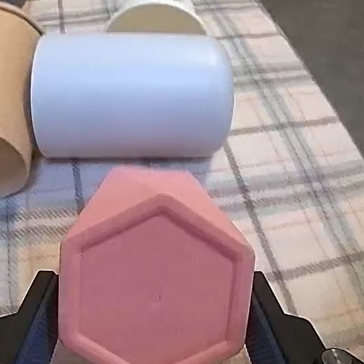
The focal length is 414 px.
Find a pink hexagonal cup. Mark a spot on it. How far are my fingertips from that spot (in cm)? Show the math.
Where the fingertips would meet: pixel (148, 283), depth ≈ 13.1 cm
Pink hexagonal cup: pixel (157, 287), depth ≈ 9.7 cm
Ahead = object depth - fingertip depth = 9.7 - 13.1 = -3.4 cm
Right of the fingertips ≈ 0.2 cm
Down from the fingertips ≈ -0.8 cm
Distance = sqrt(ahead^2 + right^2 + down^2) = sqrt((-3.4)^2 + 0.2^2 + (-0.8)^2) = 3.5 cm
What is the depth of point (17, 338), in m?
0.081
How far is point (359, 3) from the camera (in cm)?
139.7
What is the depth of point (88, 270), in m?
0.098
